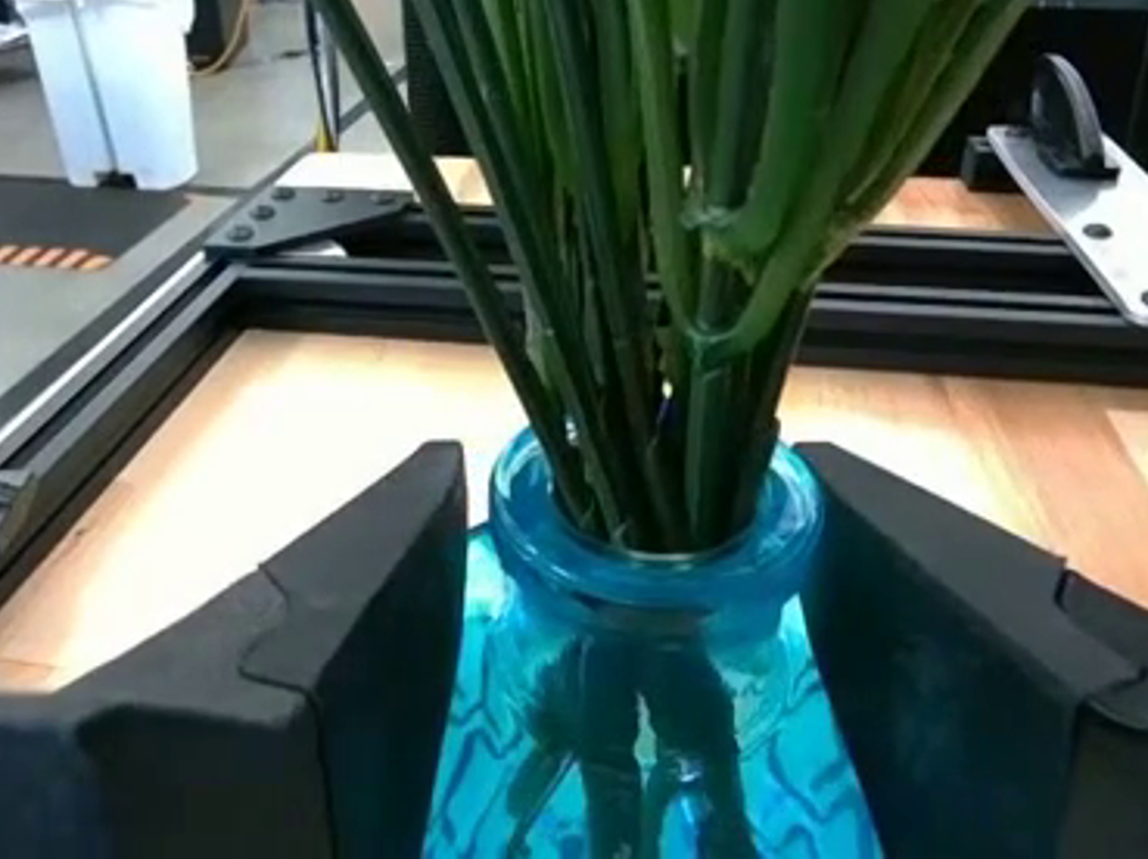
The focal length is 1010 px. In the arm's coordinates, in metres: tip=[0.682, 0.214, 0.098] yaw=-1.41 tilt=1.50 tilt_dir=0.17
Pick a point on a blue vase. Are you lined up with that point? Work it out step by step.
Blue vase: at (639, 739)
Spot straight below the gripper: below the image
Error right in the image ≈ -0.001 m
Error up in the image ≈ -0.020 m (measured parallel to the ground, though from here the point appears above the landing spot)
Image right, in the arm's axes = (cos(yaw), sin(yaw)) = (cos(-1.41), sin(-1.41)) = (0.160, -0.987)
Image up, in the arm's axes = (-sin(yaw), cos(yaw)) = (0.987, 0.160)
Move = error right * image right + error up * image up = -0.001 * (0.160, -0.987) + (-0.020) * (0.987, 0.160) = (-0.020, -0.002) m
Goal = tip + move = (0.682, 0.214) + (-0.020, -0.002) = (0.662, 0.212) m
Distance to move = sqrt((-0.020)^2 + (-0.002)^2) = 0.02010 m
Lined up (within 0.02 m)? 0.02010 >= 0.02, so no
